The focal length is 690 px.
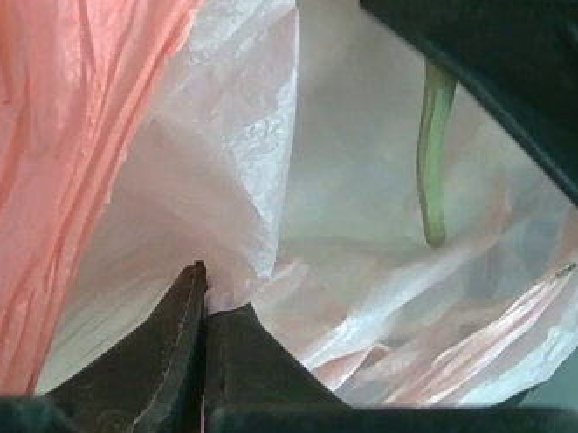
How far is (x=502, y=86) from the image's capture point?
14.2 cm

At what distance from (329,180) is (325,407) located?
0.21 metres

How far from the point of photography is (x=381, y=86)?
0.816ft

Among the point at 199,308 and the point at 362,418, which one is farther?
the point at 199,308

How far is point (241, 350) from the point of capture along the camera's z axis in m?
0.10

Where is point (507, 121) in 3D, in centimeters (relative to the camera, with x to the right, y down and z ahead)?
(4.5, -2.0, 14.5)

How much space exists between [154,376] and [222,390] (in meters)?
0.01

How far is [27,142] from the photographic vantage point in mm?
113

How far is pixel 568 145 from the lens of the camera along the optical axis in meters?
0.15

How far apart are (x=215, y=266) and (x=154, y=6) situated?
0.195 feet

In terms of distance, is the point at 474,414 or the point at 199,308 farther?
the point at 199,308

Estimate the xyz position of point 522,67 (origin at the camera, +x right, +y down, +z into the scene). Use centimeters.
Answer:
(4.5, -2.9, 13.5)

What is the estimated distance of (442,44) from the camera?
0.447ft

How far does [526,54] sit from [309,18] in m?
0.11

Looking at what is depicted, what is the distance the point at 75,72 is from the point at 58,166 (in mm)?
16

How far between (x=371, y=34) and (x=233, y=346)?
0.565 ft

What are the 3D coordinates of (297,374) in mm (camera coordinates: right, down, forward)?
(1, 21, 90)

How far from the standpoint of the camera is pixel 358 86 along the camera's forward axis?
0.24m

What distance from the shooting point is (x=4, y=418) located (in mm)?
33

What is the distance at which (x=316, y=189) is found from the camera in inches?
9.42
